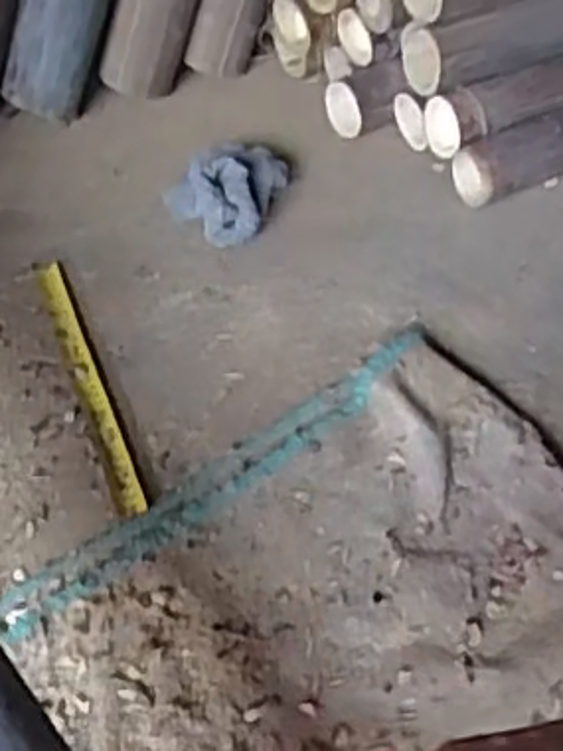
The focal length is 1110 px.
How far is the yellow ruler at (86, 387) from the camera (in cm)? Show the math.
Opposite edges: (49, 263), (136, 514)
Real size ≈ 20.6 cm
Apparent size = √((136 - 49)² + (514 - 263)²) = 266 px
Depth = focal length × real size / apparent size = 1110 × 20.6 / 266 = 86.0 cm
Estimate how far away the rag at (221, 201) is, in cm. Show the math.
Opposite edges: (277, 152), (207, 241)
Real size ≈ 10.1 cm
Apparent size = √((277 - 207)² + (241 - 152)²) = 113 px
Depth = focal length × real size / apparent size = 1110 × 10.1 / 113 = 99.2 cm
